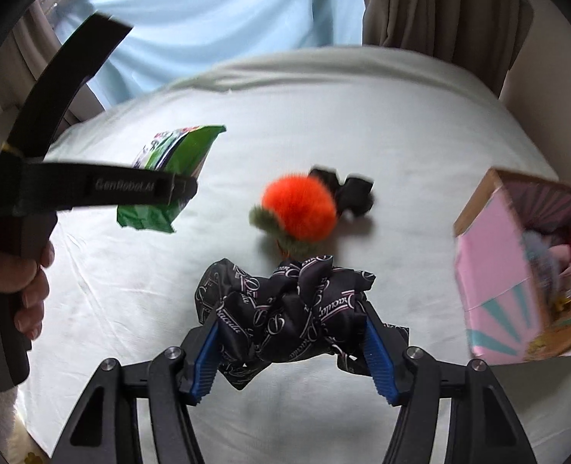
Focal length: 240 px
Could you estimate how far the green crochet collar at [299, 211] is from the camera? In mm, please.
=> 208
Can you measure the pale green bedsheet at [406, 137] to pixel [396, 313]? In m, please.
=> 0.258
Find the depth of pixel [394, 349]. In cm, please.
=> 7.2
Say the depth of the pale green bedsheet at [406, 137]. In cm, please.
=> 30.5
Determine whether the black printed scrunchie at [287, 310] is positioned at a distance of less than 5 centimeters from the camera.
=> No.
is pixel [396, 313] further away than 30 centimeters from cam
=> No.
